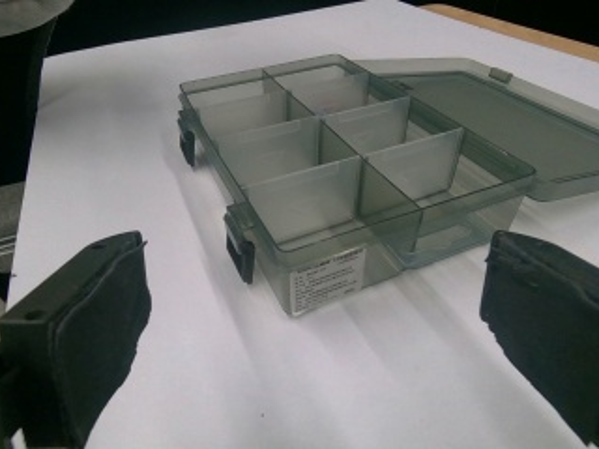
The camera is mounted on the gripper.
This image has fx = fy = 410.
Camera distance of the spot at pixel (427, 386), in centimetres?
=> 15.7
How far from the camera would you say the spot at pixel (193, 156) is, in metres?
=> 0.270
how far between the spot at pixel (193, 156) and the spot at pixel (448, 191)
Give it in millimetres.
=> 163
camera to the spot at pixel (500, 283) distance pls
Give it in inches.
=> 3.5
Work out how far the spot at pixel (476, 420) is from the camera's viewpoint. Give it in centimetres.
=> 14.8
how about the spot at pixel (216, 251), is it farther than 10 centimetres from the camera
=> yes
